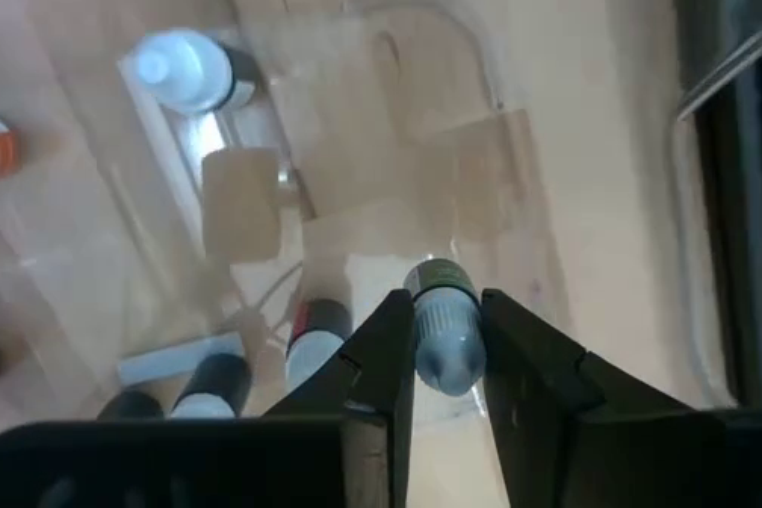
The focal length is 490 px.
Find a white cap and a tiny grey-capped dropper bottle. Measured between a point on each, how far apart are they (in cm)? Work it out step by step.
White cap: at (180, 62), depth ~ 10.1 cm
Tiny grey-capped dropper bottle: at (449, 354), depth ~ 9.2 cm
Difference in the image plane ~ 8.0 cm
Depth difference = 10.1 - 9.2 = 0.9 cm
Total distance = sqrt(difference in the image plane**2 + depth difference**2) = sqrt(8.0**2 + 0.9**2) = 8.1 cm
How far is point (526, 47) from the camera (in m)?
0.150
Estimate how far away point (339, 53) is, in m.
0.145
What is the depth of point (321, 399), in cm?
6.2
